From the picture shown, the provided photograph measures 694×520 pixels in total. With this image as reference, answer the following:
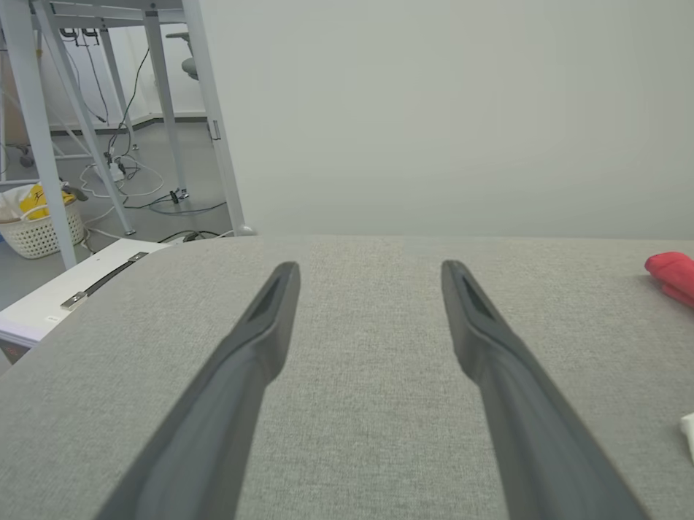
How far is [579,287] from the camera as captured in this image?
326mm

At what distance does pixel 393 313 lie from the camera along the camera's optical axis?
307 millimetres

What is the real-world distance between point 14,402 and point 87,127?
1176mm

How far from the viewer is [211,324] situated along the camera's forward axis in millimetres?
316

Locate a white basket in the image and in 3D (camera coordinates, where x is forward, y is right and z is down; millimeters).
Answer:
(36, 224), at (1140, -1008, -113)

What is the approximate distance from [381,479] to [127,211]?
1616mm

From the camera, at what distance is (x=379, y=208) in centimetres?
68.0

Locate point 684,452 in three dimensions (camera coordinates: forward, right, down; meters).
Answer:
(0.194, 0.195, 0.112)

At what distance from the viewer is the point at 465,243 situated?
0.422 metres

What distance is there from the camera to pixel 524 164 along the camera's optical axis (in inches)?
23.12

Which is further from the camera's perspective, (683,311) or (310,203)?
(310,203)

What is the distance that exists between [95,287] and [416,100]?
70.3cm

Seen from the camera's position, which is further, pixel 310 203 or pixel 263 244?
pixel 310 203

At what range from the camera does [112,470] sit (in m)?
0.214

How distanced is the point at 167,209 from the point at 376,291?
4.596 feet

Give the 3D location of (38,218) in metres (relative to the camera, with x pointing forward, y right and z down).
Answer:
(1.129, -0.991, -0.133)

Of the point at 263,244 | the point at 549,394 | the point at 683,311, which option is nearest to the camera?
the point at 549,394

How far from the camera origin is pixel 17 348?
2.134ft
